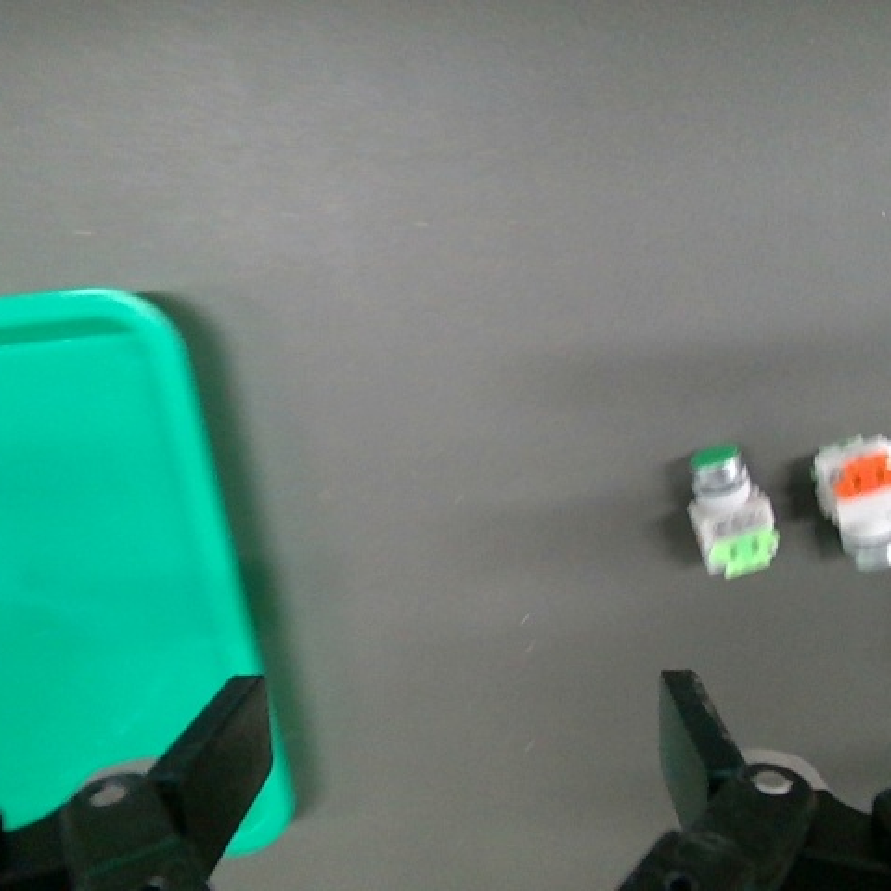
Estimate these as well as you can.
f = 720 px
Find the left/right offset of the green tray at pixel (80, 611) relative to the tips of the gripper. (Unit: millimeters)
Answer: My estimate is 237 mm to the left.
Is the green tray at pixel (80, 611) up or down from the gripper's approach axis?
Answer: Move down.
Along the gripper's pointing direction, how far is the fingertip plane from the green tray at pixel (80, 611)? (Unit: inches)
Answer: 9.4 in more.
